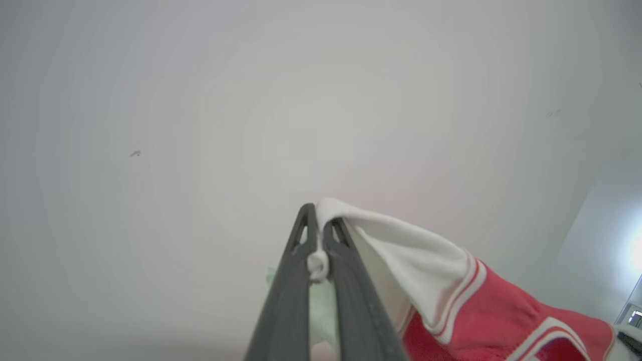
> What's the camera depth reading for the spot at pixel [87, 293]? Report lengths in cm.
21.7
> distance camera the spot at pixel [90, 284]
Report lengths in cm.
21.6
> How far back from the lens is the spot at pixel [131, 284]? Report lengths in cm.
22.7
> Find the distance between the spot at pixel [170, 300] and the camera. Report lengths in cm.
24.2
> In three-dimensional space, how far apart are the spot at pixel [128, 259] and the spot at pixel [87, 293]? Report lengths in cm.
4.8
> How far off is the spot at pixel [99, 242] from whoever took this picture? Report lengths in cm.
21.4
